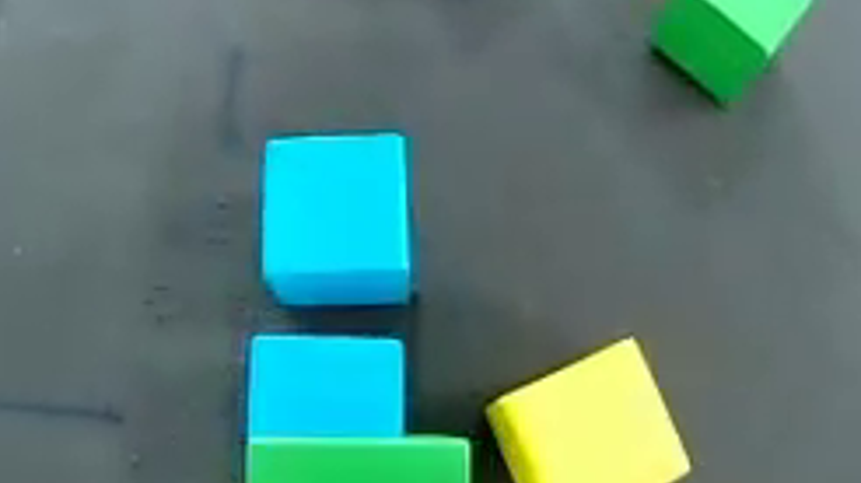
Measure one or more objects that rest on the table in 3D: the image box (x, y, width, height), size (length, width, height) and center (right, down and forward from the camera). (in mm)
blue cube: [262, 133, 151, 175], [34, 30, 30], [-20, -1, 165] mm

